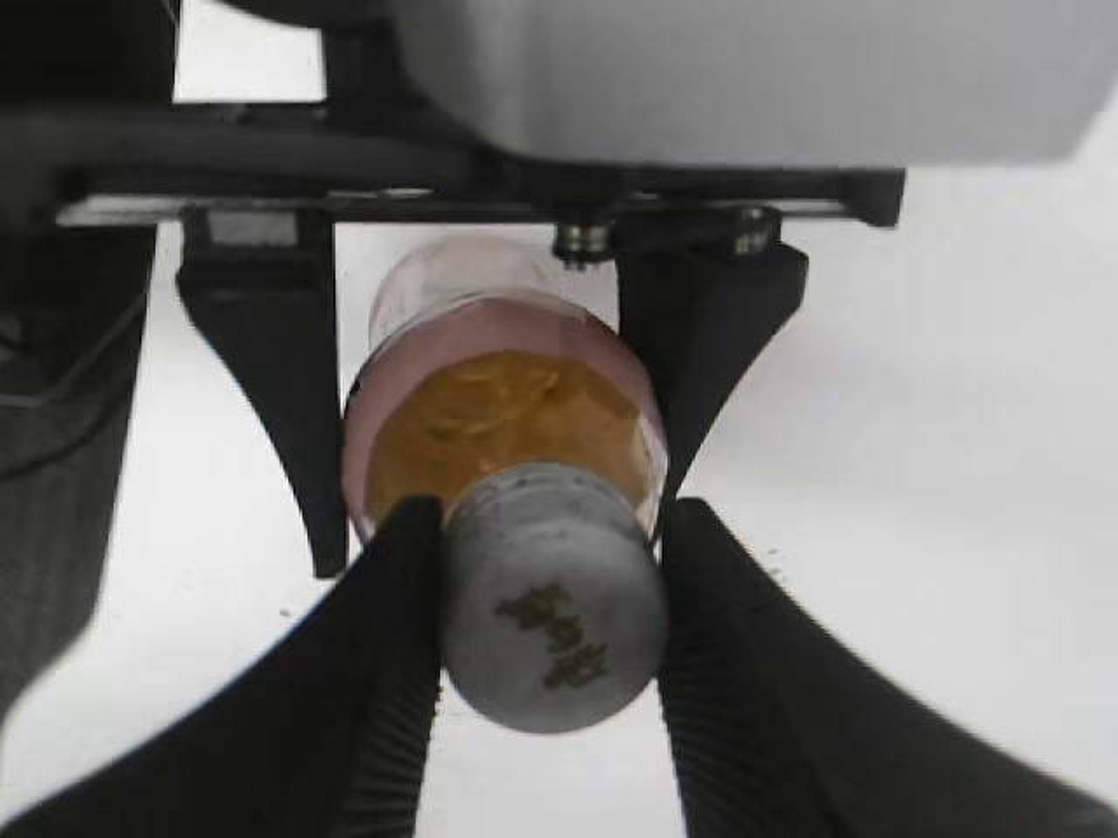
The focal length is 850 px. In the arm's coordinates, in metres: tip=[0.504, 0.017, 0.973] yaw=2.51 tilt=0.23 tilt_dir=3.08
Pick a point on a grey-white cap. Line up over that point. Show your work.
Grey-white cap: pixel (556, 615)
Where the gripper would land: (554, 566)
Error right in the image ≈ -0.003 m
Error up in the image ≈ 0.003 m
Image right, in the arm's axes = (cos(yaw), sin(yaw)) = (cos(2.51), sin(2.51)) = (-0.807, 0.590)
Image up, in the arm's axes = (-sin(yaw), cos(yaw)) = (-0.590, -0.807)
Move = error right × image right + error up × image up = -0.003 × (-0.807, 0.590) + 0.003 × (-0.590, -0.807) = (0.001, -0.004) m
Target = tip + move = (0.504, 0.017) + (0.001, -0.004) = (0.505, 0.013) m
Distance to move = √(0.001² + (-0.004)²) = 0.004 m
Lined up before the move (within 0.02 m)? 0.004 < 0.02, so yes
